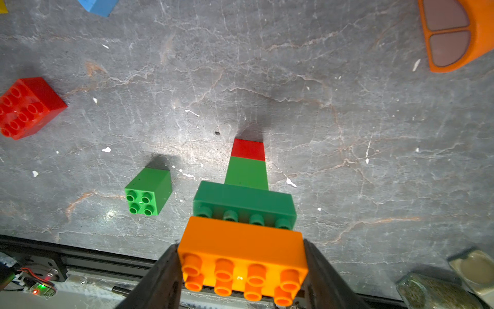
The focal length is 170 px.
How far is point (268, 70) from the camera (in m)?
0.158
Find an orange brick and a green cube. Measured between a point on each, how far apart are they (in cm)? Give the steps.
Orange brick: pixel (249, 259), depth ≈ 8.2 cm
Green cube: pixel (148, 191), depth ≈ 17.8 cm
Offset in the image plane ≈ 10.1 cm
Depth offset = 17.8 − 8.2 = 9.6 cm
Distance = √(offset in the image plane² + depth offset²) = √(10.1² + 9.6²) = 13.9 cm
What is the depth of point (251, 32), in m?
0.146
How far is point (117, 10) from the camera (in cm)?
14.5
